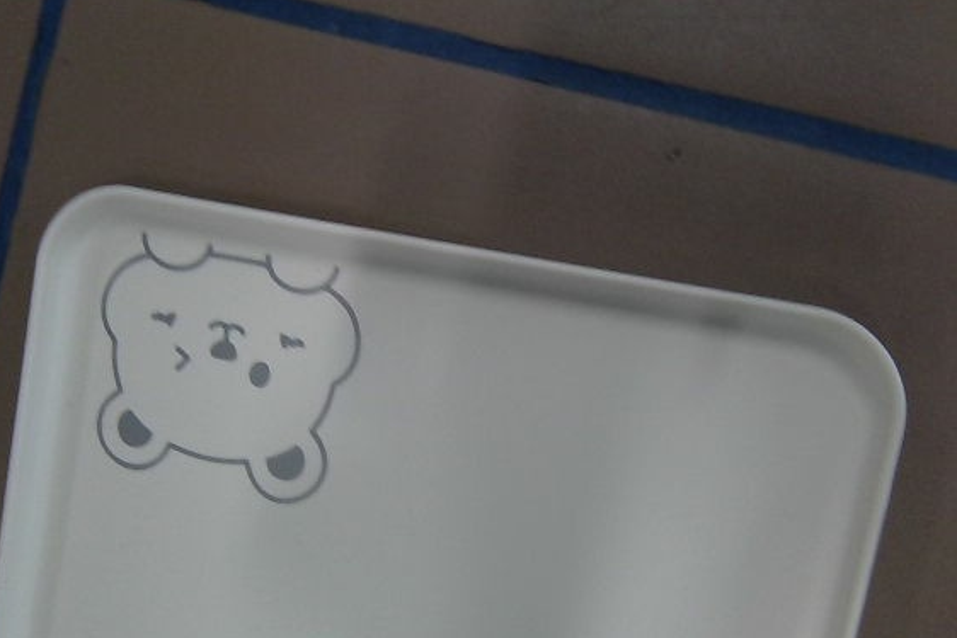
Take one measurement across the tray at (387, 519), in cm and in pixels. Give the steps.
True span ≈ 31.1 cm
Edges: (11, 469), (857, 617)
Apparent span = √((857 - 11)² + (617 - 469)²) = 859 px
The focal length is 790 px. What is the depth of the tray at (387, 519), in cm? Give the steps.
Depth = focal length · true span / apparent span = 790 · 31.1 / 859 = 28.6 cm
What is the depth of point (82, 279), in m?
0.301
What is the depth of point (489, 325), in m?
0.281
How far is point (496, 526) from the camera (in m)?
0.285
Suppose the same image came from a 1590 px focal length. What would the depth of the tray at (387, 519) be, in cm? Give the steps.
Depth = focal length · true span / apparent span = 1590 · 31.1 / 859 = 57.6 cm
